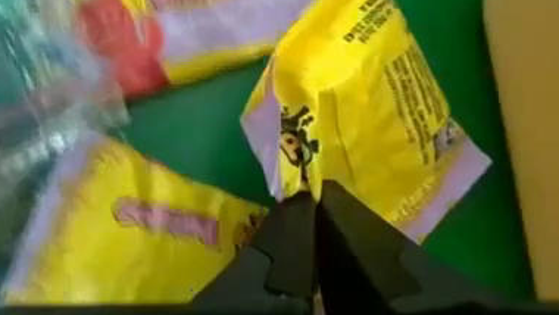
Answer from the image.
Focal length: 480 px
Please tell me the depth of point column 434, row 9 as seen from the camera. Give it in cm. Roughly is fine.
16
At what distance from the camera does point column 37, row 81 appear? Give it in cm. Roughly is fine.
11
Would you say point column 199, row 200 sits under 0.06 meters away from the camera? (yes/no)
no
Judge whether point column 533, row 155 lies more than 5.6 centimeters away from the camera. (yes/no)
yes
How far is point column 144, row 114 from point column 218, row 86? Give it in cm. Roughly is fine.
2
